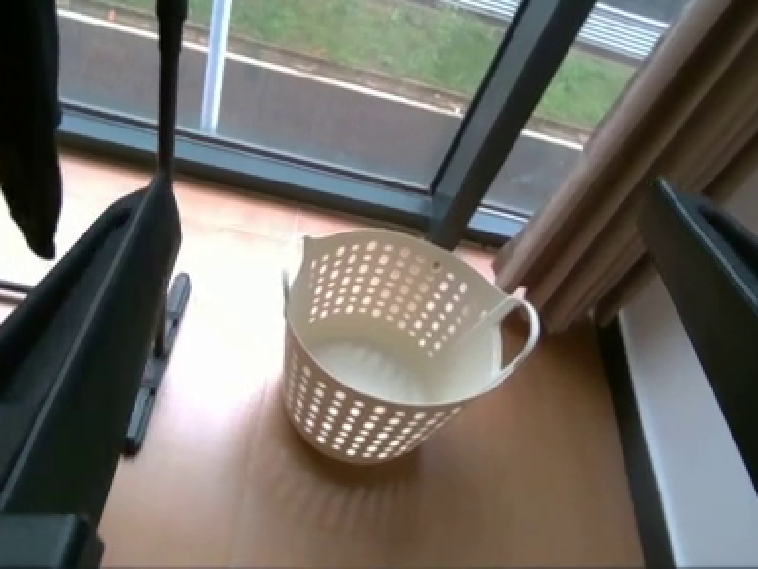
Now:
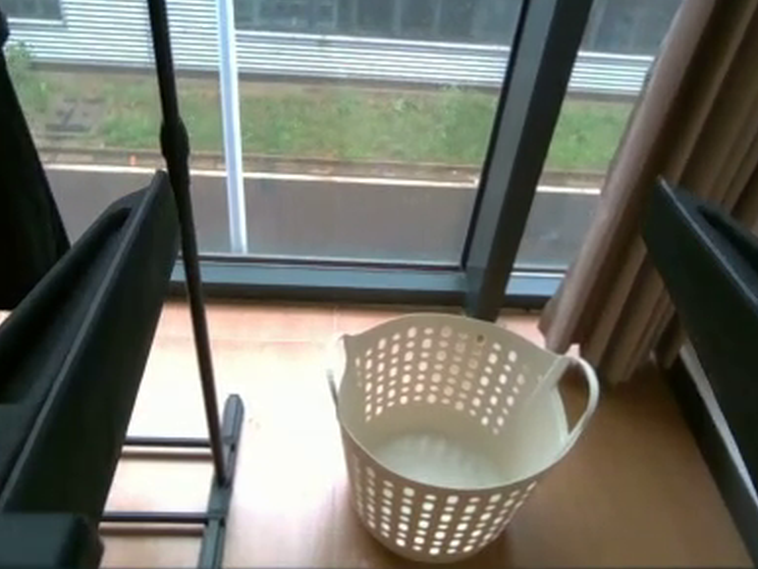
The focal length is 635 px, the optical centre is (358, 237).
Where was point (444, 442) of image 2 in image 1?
[380, 355]
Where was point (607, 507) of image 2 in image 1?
[517, 441]
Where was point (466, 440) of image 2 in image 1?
[401, 357]
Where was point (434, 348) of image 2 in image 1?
[390, 266]
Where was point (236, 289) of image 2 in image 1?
[203, 169]
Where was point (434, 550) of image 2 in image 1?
[351, 451]
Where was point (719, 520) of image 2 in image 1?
[614, 470]
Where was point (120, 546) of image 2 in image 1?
hidden
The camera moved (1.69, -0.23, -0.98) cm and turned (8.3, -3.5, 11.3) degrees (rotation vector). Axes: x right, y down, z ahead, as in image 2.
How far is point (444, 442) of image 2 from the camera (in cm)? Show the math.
Same point in image 1: (380, 355)
Lens distortion: small
Corrected for the turn = (380, 355) rotated by (-8.3, 3.5, -11.3) degrees = (453, 443)
Shift in x = 453 - 444 = 9 px, too small to triangulate
Depth by eye: about 141.2 cm
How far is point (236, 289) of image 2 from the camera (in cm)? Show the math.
Same point in image 1: (203, 169)
Lens distortion: small
Corrected for the turn = (203, 169) rotated by (-8.3, 3.5, -11.3) degrees = (242, 288)
Shift in x = 242 - 236 = 6 px, too small to triangulate
Depth by eye: about 171.0 cm
